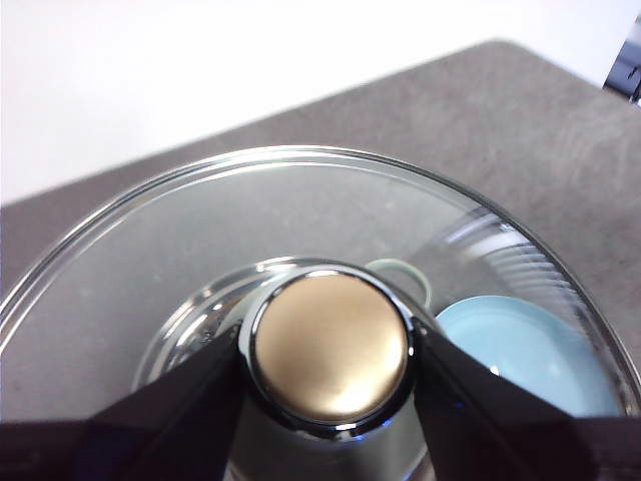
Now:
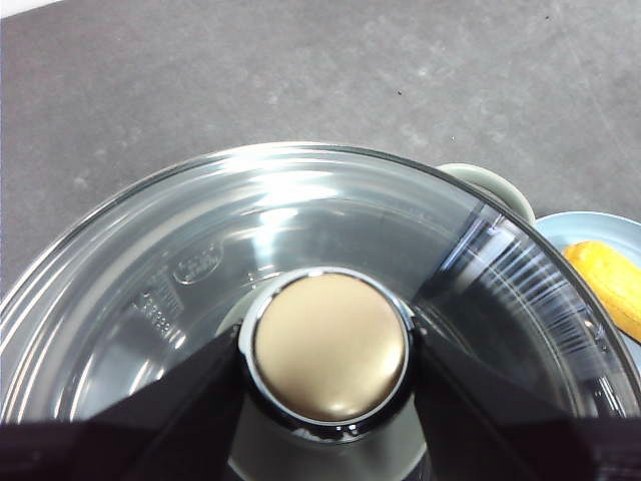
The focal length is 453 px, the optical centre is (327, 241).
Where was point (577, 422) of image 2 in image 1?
on the gripper
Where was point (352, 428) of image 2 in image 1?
moved
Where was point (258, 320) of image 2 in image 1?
moved
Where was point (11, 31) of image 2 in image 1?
[114, 182]
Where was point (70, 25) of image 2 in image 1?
[154, 178]
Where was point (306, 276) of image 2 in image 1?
moved
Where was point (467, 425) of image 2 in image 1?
on the gripper
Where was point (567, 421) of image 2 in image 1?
on the gripper
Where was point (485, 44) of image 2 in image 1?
hidden
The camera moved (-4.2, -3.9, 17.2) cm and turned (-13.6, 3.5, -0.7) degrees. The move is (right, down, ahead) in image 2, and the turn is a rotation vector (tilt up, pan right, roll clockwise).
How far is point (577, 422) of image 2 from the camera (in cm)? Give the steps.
Match in image 1: it moves with the camera, so can't triangulate
Depth ≈ 5.7 cm
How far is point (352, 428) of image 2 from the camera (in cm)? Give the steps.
Match in image 1: it moved, so can't triangulate
Depth ≈ 9.7 cm
